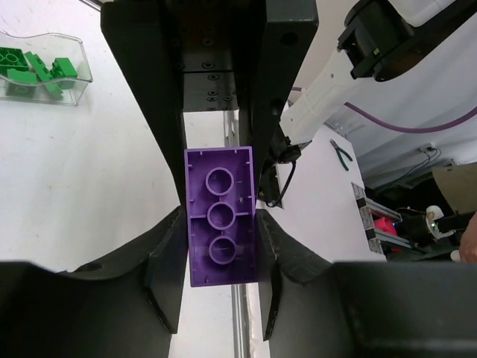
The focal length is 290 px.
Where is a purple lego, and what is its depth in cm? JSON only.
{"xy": [219, 173], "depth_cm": 14.1}
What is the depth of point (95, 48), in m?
0.530
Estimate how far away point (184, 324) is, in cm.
41.7
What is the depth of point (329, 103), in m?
0.443
